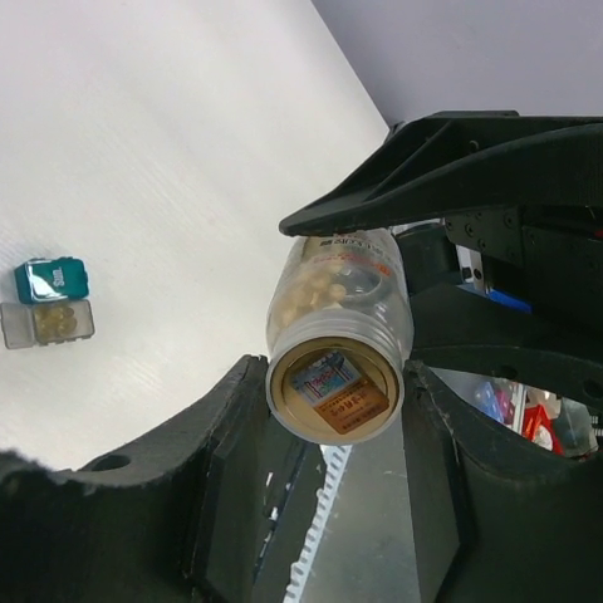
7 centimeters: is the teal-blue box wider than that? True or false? False
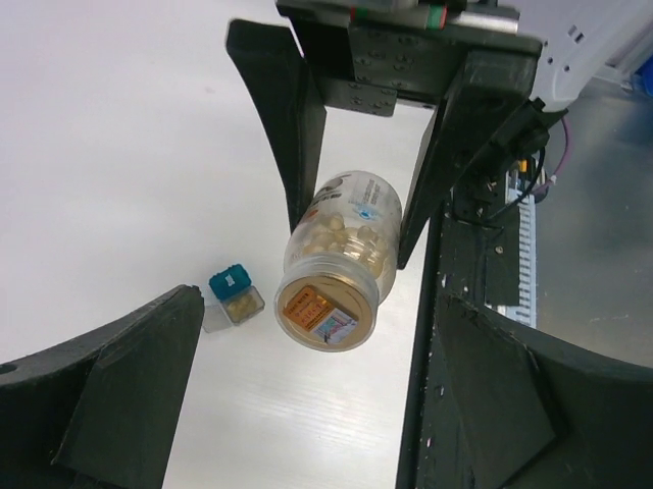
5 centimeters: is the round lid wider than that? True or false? False
